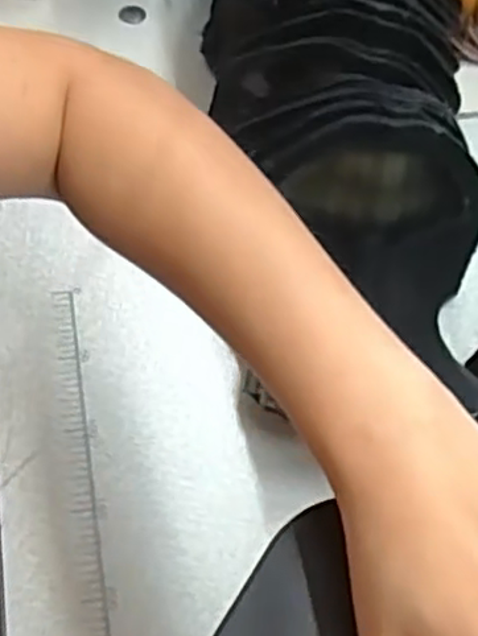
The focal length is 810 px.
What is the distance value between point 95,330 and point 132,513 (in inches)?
4.99

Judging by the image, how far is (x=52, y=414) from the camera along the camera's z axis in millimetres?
496

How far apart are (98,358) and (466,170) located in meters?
0.25

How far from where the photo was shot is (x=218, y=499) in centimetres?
47.8

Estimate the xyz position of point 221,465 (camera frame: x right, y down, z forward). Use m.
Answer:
(-0.011, 0.088, 0.490)

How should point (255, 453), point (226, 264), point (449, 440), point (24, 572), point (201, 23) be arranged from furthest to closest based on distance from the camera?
1. point (201, 23)
2. point (255, 453)
3. point (24, 572)
4. point (226, 264)
5. point (449, 440)

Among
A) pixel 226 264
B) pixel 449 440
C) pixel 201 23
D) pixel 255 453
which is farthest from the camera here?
pixel 201 23

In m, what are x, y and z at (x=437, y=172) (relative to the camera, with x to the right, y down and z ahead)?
(0.111, -0.082, 0.464)

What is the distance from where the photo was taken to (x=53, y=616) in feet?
1.43

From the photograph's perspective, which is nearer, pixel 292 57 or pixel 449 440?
pixel 449 440

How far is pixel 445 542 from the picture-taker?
0.24 metres

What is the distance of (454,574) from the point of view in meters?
0.24

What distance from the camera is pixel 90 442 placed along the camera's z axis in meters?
0.49

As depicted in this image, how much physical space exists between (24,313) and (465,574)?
0.36 meters

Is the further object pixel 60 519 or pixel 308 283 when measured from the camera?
pixel 60 519

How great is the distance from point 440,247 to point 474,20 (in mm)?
284

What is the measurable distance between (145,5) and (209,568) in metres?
0.50

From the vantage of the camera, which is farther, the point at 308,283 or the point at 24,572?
the point at 24,572

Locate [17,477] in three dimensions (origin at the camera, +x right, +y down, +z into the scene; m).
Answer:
(-0.130, 0.093, 0.472)

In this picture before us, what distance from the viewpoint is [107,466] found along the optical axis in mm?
481

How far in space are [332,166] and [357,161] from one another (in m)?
0.01

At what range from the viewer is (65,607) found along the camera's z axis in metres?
0.44

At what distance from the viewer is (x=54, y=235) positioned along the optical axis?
0.56 metres
